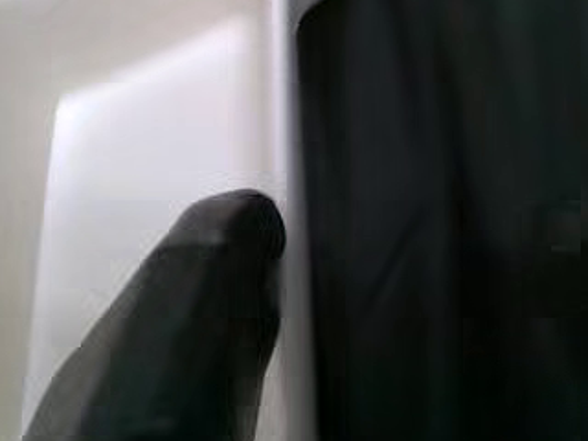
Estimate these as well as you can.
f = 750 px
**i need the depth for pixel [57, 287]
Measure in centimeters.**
13.9 centimeters

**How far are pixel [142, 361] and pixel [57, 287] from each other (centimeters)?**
7.9 centimeters

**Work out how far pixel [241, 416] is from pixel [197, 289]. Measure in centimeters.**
1.3 centimeters

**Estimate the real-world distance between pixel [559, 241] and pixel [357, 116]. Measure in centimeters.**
6.5 centimeters

